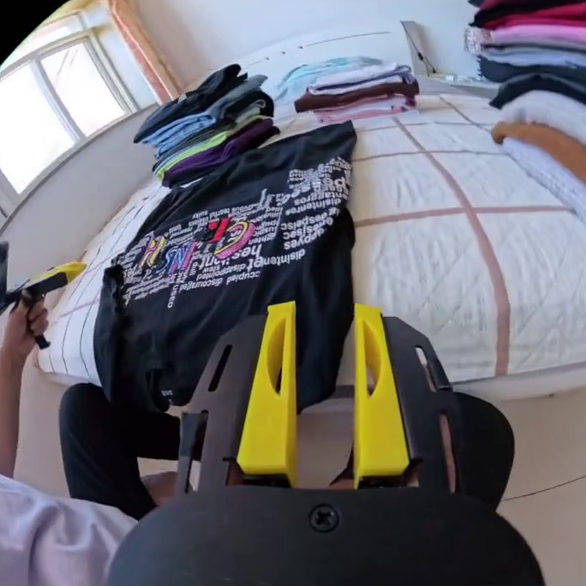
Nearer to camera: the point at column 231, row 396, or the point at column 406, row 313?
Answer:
the point at column 231, row 396
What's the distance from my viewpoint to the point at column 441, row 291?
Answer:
around 170 mm
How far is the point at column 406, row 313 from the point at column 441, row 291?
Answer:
around 35 mm
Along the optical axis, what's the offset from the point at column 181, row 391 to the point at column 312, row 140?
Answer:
around 153 mm
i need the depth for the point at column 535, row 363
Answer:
around 129 mm
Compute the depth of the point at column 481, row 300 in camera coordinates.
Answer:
around 154 mm
